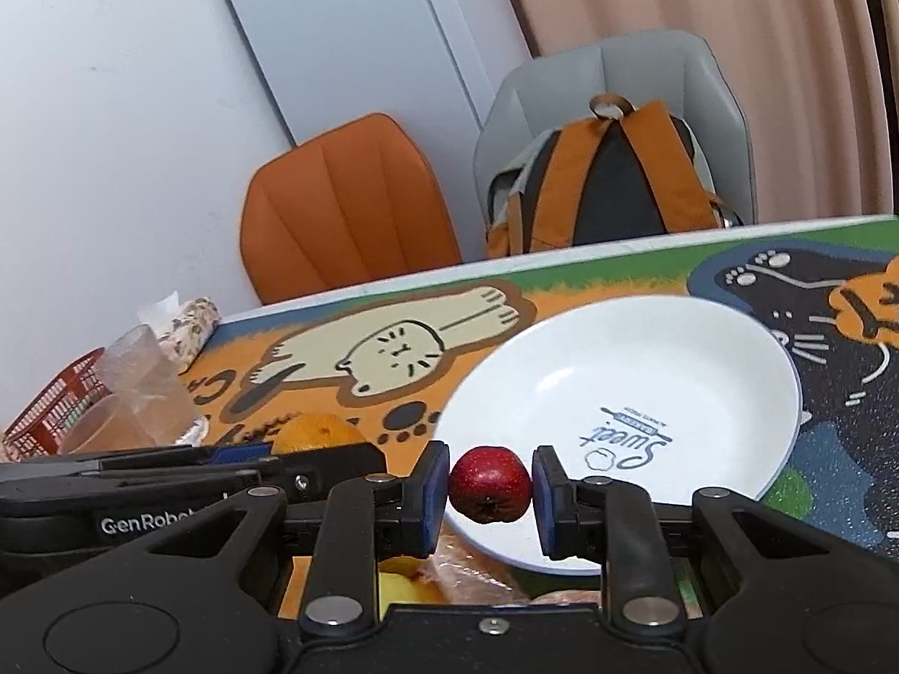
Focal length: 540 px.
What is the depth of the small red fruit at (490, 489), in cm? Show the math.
Real size: about 1.8 cm
Opposite edges: (490, 446), (490, 523)
Apparent size = 523 - 446 = 77 px
Distance from the camera = focal length * real size / apparent size = 540 * 1.8 / 77 = 12.6 cm
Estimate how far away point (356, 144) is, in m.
1.124
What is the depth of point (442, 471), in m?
0.118
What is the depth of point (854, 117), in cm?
116.9
